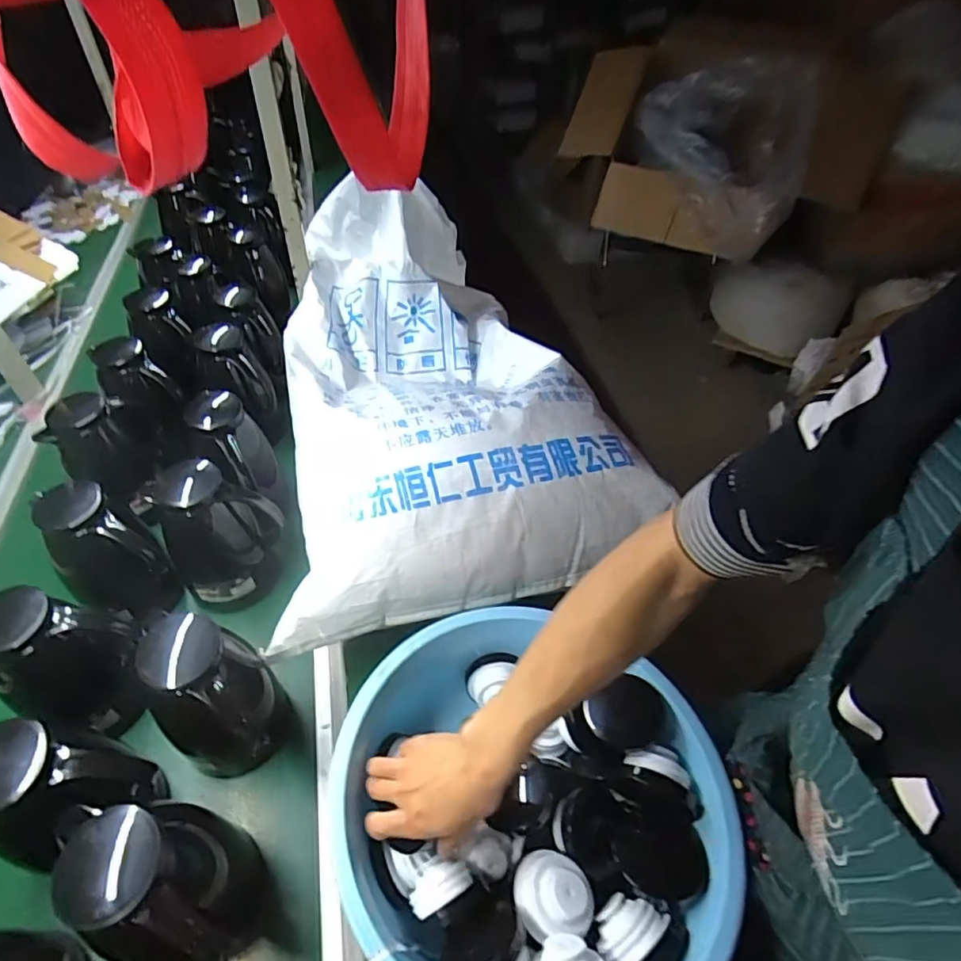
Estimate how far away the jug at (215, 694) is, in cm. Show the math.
Edge pixels: (156, 621), (263, 764)
True size ~ 19.9 cm
Size in pixels = sqrt((263 - 156)**2 + (764 - 621)**2) = 179 px
Focal length ~ 540 px
Distance from the camera = focal length * true size / size in pixels = 540 * 19.9 / 179 = 60.0 cm
